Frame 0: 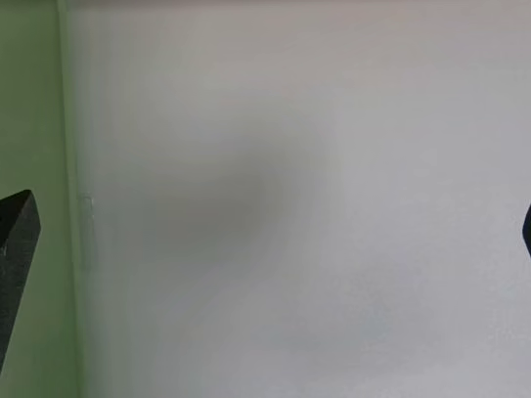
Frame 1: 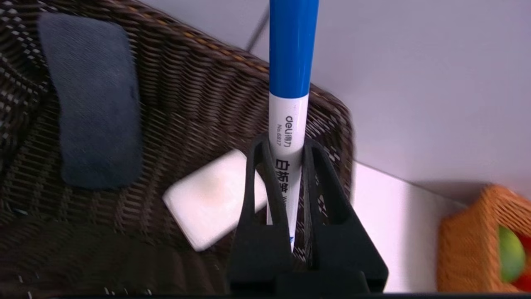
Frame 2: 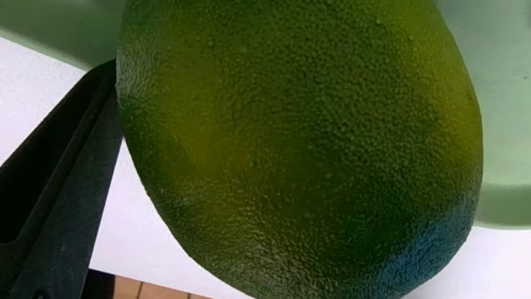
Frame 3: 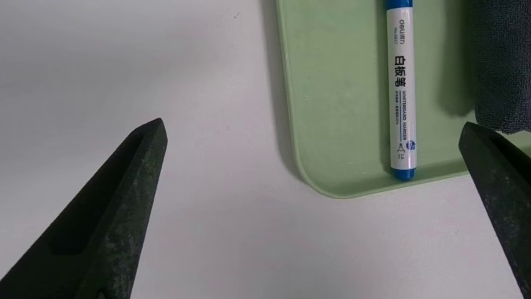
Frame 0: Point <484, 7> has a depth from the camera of 28.5 cm.
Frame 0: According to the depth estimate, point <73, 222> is 26.3 cm from the camera.
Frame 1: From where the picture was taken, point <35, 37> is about 21.1 cm away.
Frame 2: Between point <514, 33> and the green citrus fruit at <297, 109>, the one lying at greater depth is point <514, 33>.
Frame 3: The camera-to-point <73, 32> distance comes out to 21.3 cm.
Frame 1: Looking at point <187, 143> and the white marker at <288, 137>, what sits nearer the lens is the white marker at <288, 137>.
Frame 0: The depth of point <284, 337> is 26.1 cm.
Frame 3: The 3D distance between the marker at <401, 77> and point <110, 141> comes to 17.4 cm.
